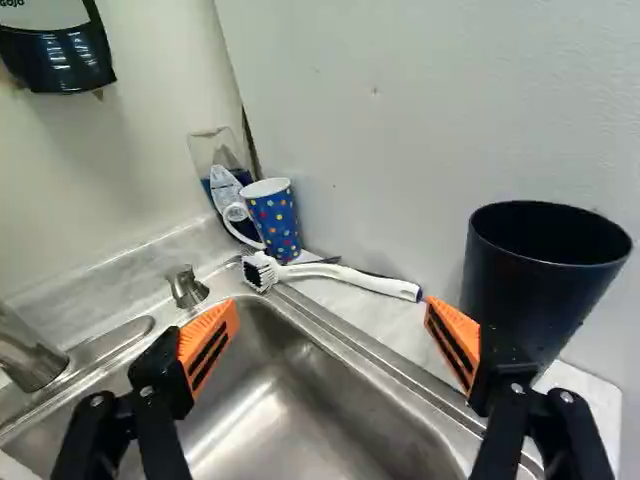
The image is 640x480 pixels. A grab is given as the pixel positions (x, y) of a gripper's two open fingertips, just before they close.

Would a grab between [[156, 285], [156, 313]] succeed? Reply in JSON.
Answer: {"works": false, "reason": "misses"}

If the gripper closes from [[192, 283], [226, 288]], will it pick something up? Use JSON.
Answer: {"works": false, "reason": "finger_hits_object"}

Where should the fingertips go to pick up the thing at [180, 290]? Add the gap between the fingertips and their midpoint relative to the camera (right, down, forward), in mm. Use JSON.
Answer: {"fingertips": [[166, 292], [204, 278]], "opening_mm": 59, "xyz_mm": [-239, 59, 392]}

